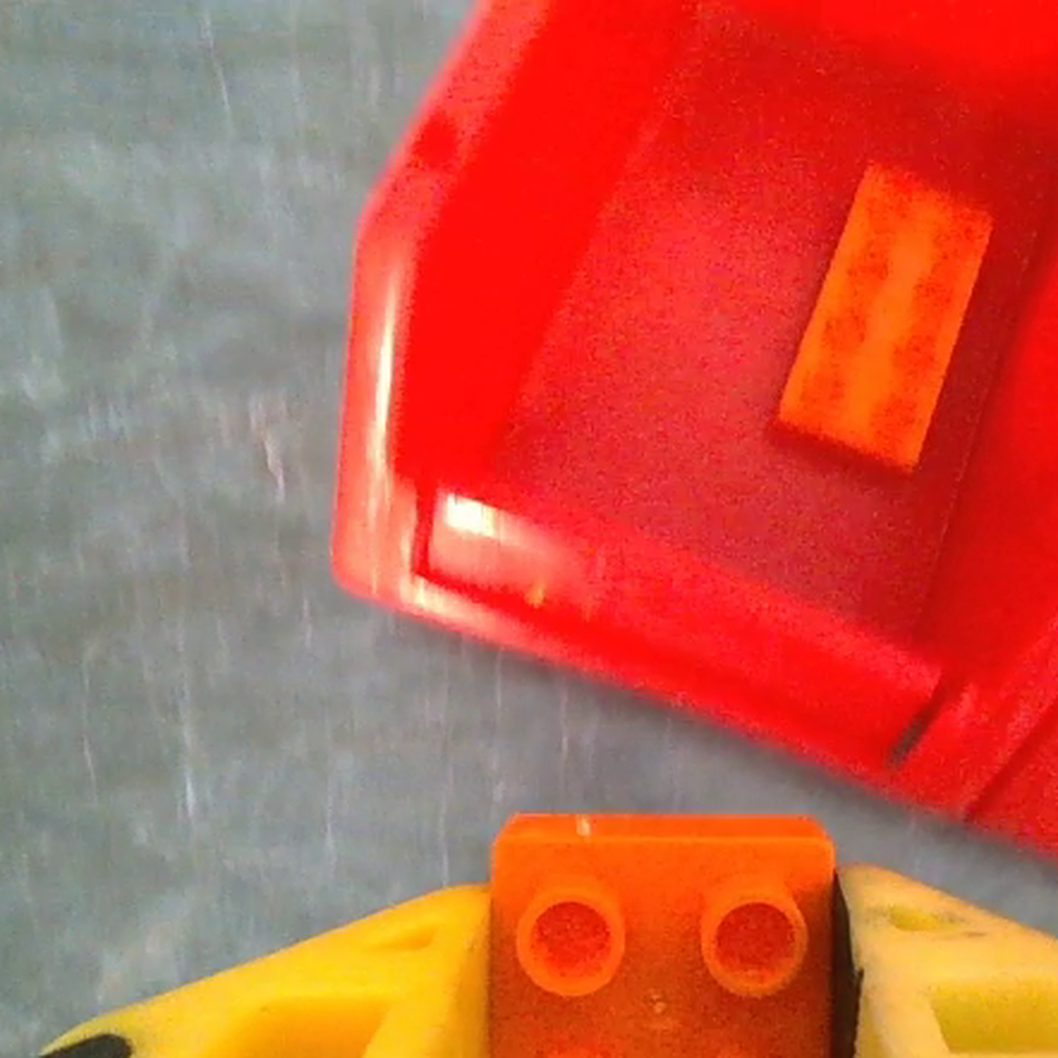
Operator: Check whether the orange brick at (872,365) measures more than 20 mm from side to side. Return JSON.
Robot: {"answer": true}
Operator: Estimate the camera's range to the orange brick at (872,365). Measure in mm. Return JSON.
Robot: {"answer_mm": 203}
